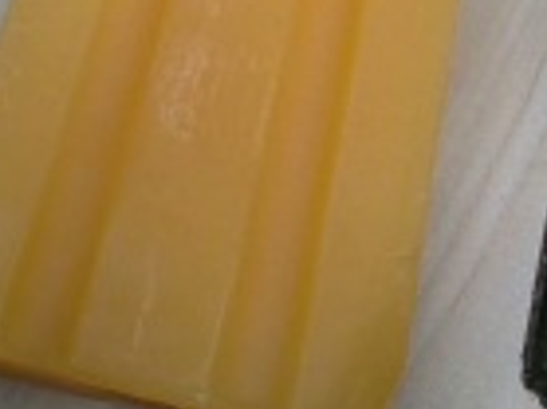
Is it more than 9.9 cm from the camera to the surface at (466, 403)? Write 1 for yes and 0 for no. 1
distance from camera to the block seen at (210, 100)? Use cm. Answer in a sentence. The distance between the lens and the block seen at (210, 100) is 12.9 cm.
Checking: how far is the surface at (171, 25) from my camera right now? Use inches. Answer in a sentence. The camera sees the surface at (171, 25) at a depth of 5.2 in.
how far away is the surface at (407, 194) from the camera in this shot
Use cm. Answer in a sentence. The depth of the surface at (407, 194) is 12.8 cm.
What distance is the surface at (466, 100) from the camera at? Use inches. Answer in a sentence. The range from the camera to the surface at (466, 100) is 6.7 in.
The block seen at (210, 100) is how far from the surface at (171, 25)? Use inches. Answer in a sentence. A string stretched from the surface at (171, 25) to the block seen at (210, 100) would measure 0.6 in.
